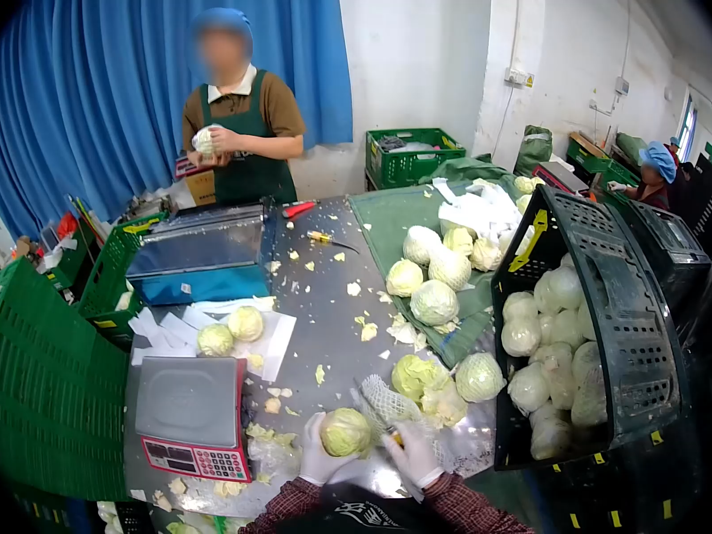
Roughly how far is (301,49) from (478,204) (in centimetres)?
125.3

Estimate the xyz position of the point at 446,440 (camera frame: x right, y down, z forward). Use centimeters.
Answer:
(21.0, 41.1, 52.6)

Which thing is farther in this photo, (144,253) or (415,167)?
(415,167)

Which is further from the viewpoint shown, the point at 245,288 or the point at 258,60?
the point at 258,60

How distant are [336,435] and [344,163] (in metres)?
1.737

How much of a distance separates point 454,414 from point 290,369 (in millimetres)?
423

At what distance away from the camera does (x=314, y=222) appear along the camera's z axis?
3.347 feet

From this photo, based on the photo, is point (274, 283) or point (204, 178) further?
point (204, 178)

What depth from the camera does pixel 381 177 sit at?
160.6cm

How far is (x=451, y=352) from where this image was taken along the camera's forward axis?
670 mm

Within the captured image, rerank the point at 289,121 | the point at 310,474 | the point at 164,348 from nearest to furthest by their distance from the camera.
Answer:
the point at 310,474
the point at 164,348
the point at 289,121

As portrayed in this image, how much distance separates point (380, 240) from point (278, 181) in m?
0.474

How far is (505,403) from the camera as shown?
22.37 inches

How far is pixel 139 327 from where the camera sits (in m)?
0.664

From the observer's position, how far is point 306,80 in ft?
4.181

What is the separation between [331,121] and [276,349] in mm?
1385

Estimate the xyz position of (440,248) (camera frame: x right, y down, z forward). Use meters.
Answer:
(0.249, -0.052, 0.778)

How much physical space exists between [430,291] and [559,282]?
0.328 m

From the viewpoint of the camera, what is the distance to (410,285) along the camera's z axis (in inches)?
29.41

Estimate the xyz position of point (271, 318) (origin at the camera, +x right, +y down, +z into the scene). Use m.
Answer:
(-0.239, 0.147, 0.749)

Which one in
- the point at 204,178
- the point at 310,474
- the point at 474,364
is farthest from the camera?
the point at 204,178

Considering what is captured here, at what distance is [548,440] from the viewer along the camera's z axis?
38.0 cm

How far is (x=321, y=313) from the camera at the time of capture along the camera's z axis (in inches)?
30.26
